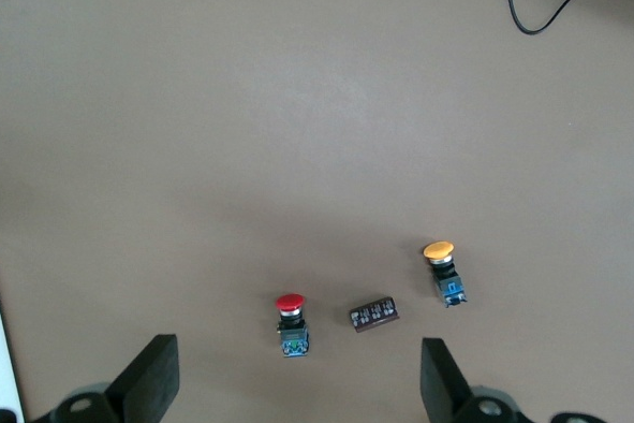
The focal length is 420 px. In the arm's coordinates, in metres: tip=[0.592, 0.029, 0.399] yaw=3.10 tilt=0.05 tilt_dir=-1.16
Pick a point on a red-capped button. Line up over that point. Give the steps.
Red-capped button: at (291, 302)
Going straight down, the gripper lands at: (326, 219)
Offset right in the image ~ -0.047 m
Offset up in the image ~ -0.106 m
Image right, in the arm's axes = (cos(yaw), sin(yaw)) = (cos(3.10), sin(3.10)) = (-0.999, 0.042)
Image up, in the arm's axes = (-sin(yaw), cos(yaw)) = (-0.042, -0.999)
Move = offset right * image right + offset up * image up = -0.047 * (-0.999, 0.042) + (-0.106) * (-0.042, -0.999) = (0.051, 0.104) m
Target = tip + move = (0.592, 0.029) + (0.051, 0.104) = (0.643, 0.133) m
Length of the move = sqrt(0.051**2 + 0.104**2) = 0.116 m
Lined up already (within 0.02 m)? 0.116 >= 0.02, so no
